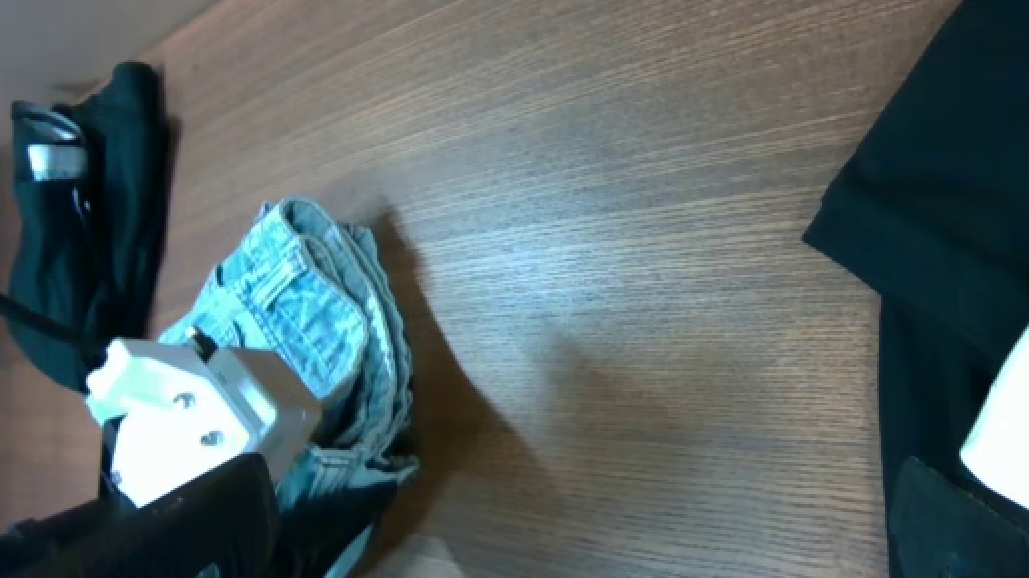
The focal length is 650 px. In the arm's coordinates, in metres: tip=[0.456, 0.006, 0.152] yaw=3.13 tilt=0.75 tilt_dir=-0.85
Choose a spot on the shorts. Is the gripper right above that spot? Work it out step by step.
Shorts: pixel (318, 327)
Spot straight below the gripper: (838, 390)
Gap right in the picture ≈ -0.237 m
Gap up in the picture ≈ 0.019 m
Picture right, in the arm's axes = (cos(yaw), sin(yaw)) = (cos(3.13), sin(3.13)) = (-1.000, 0.012)
Picture up, in the arm's axes = (-sin(yaw), cos(yaw)) = (-0.012, -1.000)
Move = gap right × picture right + gap up × picture up = -0.237 × (-1.000, 0.012) + 0.019 × (-0.012, -1.000) = (0.237, -0.022) m
New position = tip + move = (0.456, 0.006) + (0.237, -0.022) = (0.693, -0.016) m
Distance to move = √(0.237² + (-0.022)²) = 0.238 m
Lined up (within 0.02 m)? 0.238 ≥ 0.02, so no
